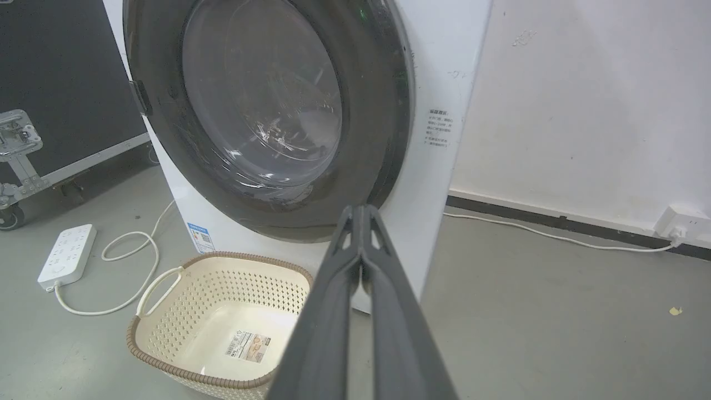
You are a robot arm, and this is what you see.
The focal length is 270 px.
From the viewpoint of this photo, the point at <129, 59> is 17.0 inches away.
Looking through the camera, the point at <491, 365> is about 21.7 inches away.
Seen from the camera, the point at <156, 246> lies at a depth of 32.4 inches.
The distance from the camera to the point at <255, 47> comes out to 16.2 inches.
